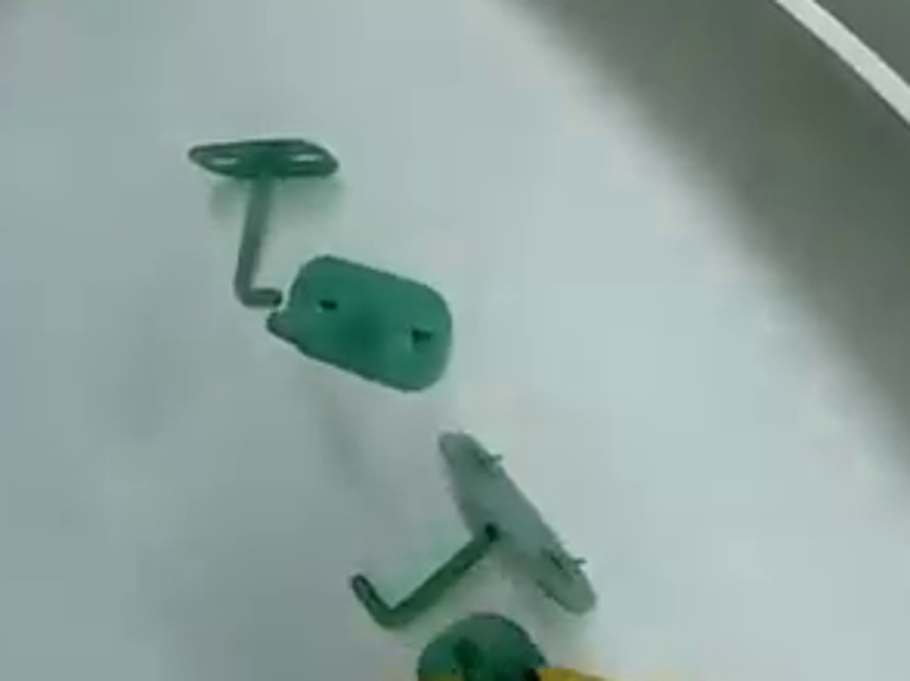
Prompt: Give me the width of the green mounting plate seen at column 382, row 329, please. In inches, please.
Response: 1.0 inches.

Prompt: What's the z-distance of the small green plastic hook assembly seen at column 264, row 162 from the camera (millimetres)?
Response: 169 millimetres.

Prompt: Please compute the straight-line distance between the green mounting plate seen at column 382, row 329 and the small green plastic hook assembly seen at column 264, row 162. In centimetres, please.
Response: 6.5 centimetres.

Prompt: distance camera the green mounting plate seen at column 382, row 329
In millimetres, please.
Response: 151 millimetres.

